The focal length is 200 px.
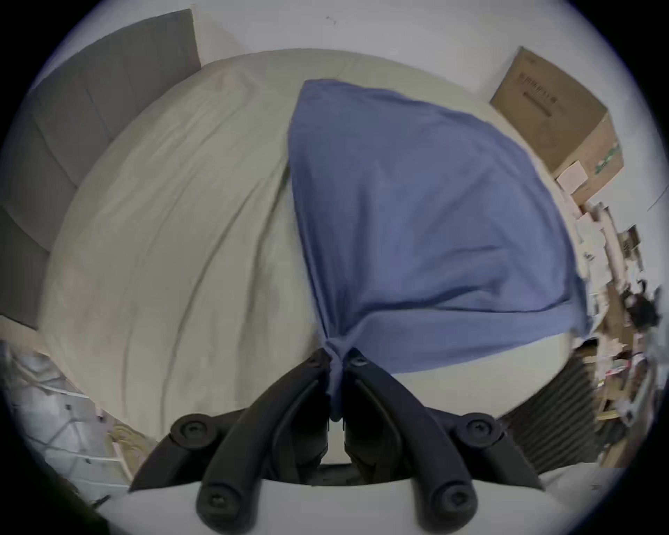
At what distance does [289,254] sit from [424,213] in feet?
0.407

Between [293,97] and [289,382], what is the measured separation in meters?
0.375

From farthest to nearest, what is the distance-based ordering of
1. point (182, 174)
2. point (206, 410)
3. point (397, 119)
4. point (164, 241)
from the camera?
1. point (397, 119)
2. point (182, 174)
3. point (164, 241)
4. point (206, 410)

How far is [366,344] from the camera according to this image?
0.393 ft

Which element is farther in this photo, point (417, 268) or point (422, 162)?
point (422, 162)

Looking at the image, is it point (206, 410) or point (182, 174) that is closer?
point (206, 410)

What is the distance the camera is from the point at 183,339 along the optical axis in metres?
0.110

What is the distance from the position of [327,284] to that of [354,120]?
8.67 inches

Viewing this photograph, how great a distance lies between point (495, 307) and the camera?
14.2 cm

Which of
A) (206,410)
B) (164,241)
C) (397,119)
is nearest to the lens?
(206,410)

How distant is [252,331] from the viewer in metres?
0.122

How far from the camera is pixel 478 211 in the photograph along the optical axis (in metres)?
0.182

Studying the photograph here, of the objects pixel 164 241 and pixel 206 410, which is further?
pixel 164 241

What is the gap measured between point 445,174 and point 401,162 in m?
0.059

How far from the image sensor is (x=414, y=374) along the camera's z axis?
0.124 m

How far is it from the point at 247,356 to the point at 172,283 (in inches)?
3.29

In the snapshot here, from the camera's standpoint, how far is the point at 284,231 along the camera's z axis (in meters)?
0.150

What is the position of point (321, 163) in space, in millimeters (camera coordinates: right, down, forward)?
(-13, -101, 174)

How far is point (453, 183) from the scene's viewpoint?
189 millimetres

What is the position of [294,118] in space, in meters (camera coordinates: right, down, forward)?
(-0.053, -0.199, 0.210)

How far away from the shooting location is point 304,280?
139 mm

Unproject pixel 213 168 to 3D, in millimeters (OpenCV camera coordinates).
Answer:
(-128, -105, 165)

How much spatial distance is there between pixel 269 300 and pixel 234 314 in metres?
0.027
